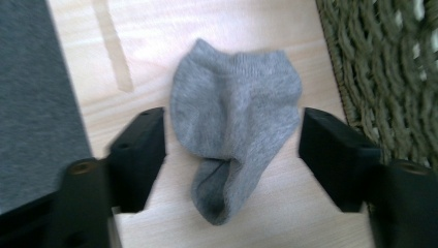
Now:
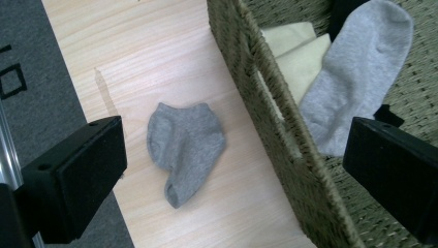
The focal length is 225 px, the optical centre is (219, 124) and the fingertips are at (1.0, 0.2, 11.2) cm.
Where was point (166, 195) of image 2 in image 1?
[195, 198]
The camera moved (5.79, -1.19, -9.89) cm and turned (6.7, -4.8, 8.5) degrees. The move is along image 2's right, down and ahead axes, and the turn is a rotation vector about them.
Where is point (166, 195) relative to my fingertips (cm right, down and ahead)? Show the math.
Match in image 1: (195, 198)
Lens distortion: small
With the camera's turn undone = (195, 198) rotated by (-6.7, 4.8, -8.5) degrees = (227, 230)
Parallax in x = 227 - 166 = 61 px
Pixels from centre = 227 - 219 = 8 px
Depth = (focal length * move right - pixels from centre * move ahead) / parallax = (225 * 5.79 - 8 * (-9.89)) / 61 = (1302.75 - (-79.12)) / 61 = 1381.87 / 61 = 22.7 cm
Right of the camera = (x - centre x) * depth / focal length = (166 - 219) * 22.7 / 225 = -5.3 cm
Down from the camera = (y - centre y) * depth / focal length = (195 - 124) * 22.7 / 225 = 7.2 cm
From the fingertips = (right, down, depth) - fingertips = (-5.3, 7.2, 22.7) - (1.0, 0.2, 11.2) = (-6.3, 7.0, 11.5) cm
Would the fingertips close on that exact spot? no
